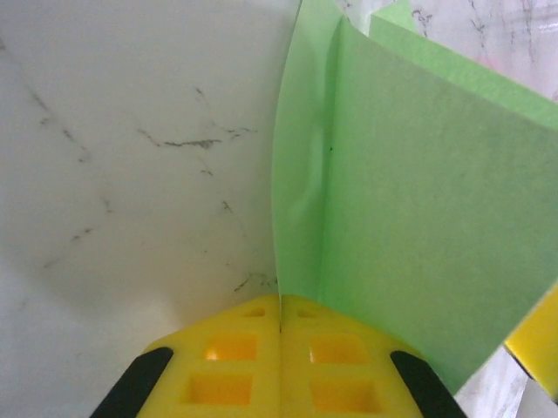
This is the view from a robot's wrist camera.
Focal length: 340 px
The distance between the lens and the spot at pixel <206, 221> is 0.079 meters.
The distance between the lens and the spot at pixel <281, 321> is 0.074 meters.
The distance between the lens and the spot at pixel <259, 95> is 0.081 meters.
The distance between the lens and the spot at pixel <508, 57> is 0.178 meters.
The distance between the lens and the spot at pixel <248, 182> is 0.084 meters.
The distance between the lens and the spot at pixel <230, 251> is 0.086 meters.
